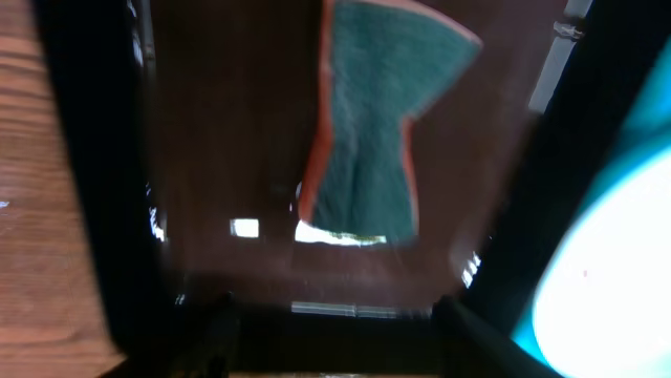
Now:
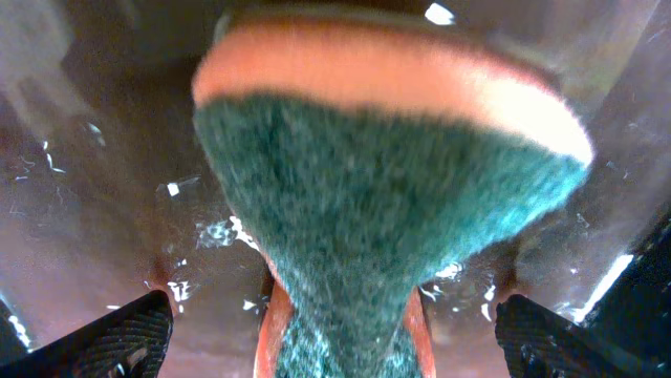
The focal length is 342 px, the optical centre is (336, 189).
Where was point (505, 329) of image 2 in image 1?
on the gripper
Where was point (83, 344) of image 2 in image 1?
on the gripper
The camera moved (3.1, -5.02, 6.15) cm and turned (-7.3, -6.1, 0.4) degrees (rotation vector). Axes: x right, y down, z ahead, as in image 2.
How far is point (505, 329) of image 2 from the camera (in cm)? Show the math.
Match in image 1: it moves with the camera, so can't triangulate
Depth ≈ 9.3 cm
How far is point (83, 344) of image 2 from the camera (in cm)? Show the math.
Match in image 1: it moves with the camera, so can't triangulate
Depth ≈ 6.4 cm
